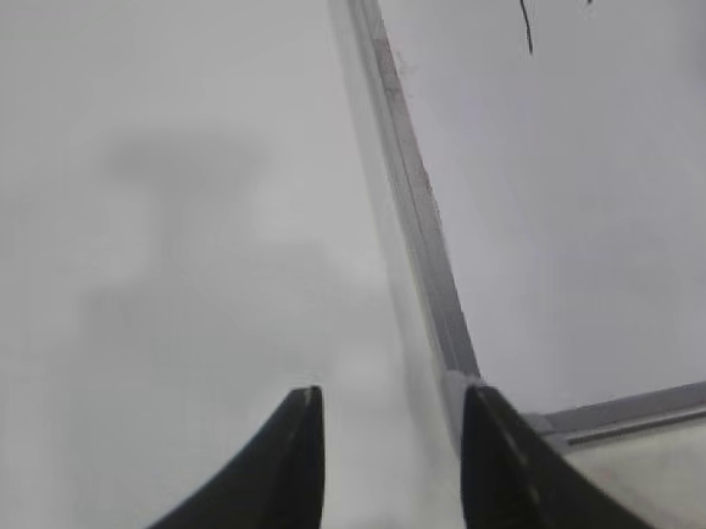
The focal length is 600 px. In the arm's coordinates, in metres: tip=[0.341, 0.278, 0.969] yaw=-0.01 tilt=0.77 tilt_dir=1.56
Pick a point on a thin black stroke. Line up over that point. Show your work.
Thin black stroke: at (528, 24)
Spot straight below the gripper: (384, 496)
Gap right in the picture ≈ 0.095 m
Gap up in the picture ≈ 0.303 m
Picture right, in the arm's axes = (cos(yaw), sin(yaw)) = (cos(-0.01), sin(-0.01)) = (1.000, -0.010)
Picture up, in the arm's axes = (-sin(yaw), cos(yaw)) = (0.010, 1.000)
Move = gap right * picture right + gap up * picture up = 0.095 * (1.000, -0.010) + 0.303 * (0.010, 1.000) = (0.098, 0.302) m
Goal = tip + move = (0.341, 0.278) + (0.098, 0.302) = (0.439, 0.580) m
Length of the move = sqrt(0.098^2 + 0.302^2) = 0.318 m
Already lined up (within 0.02 m)? 0.318 >= 0.02, so no
